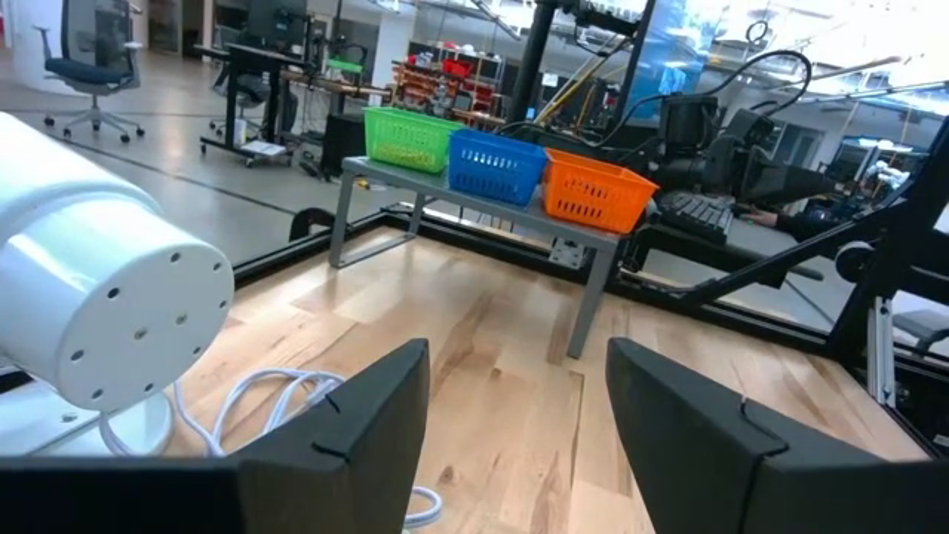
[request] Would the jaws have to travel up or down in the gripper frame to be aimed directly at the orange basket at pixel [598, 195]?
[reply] down
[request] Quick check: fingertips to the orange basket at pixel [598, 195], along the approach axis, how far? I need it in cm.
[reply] 40.2 centimetres
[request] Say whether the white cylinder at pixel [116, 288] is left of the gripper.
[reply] yes
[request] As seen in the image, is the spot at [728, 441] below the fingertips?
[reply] yes
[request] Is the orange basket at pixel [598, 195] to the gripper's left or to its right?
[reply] right
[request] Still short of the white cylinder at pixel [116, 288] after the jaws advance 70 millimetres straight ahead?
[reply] yes
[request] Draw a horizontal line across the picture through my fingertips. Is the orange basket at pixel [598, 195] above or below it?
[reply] above
